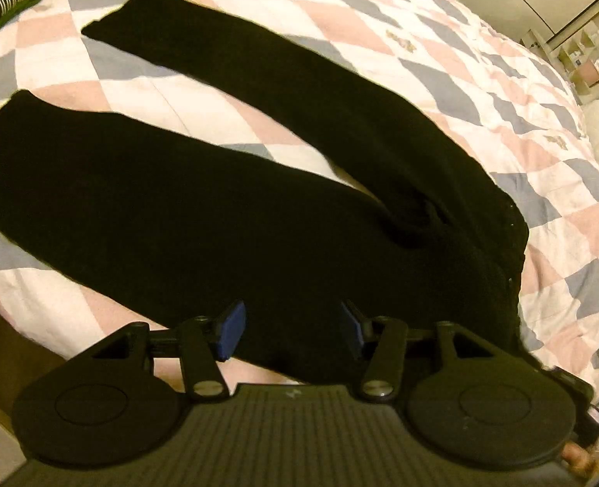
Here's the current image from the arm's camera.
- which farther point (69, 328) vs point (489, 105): point (489, 105)
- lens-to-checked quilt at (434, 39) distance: 49.6 cm
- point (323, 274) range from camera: 27.6 cm
